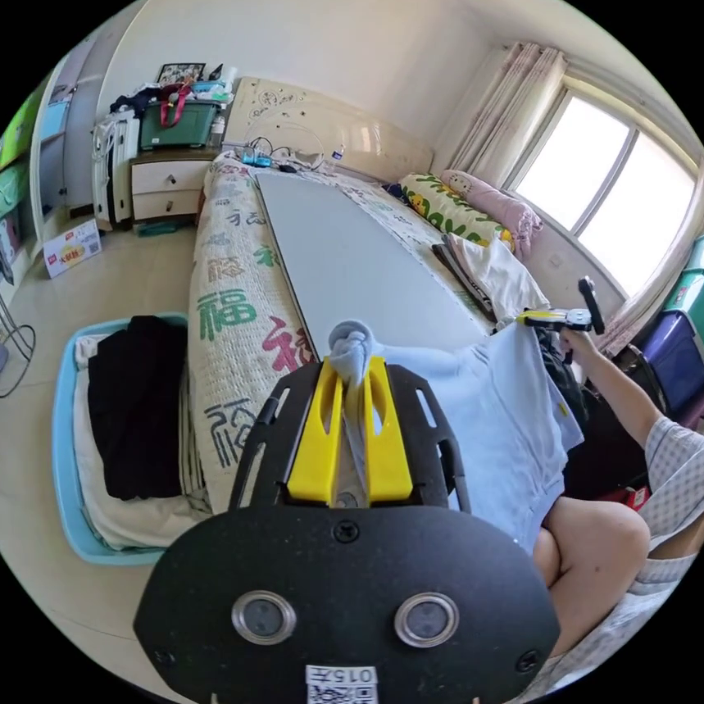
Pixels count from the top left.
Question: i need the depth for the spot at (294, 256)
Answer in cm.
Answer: Roughly 45 cm

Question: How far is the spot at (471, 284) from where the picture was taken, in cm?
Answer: Roughly 70 cm

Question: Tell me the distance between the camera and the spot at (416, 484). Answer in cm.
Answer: Roughly 6 cm

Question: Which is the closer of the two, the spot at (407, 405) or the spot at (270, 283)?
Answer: The spot at (407, 405)

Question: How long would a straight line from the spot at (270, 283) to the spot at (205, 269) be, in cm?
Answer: Roughly 14 cm

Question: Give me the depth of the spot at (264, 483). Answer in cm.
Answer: Roughly 6 cm

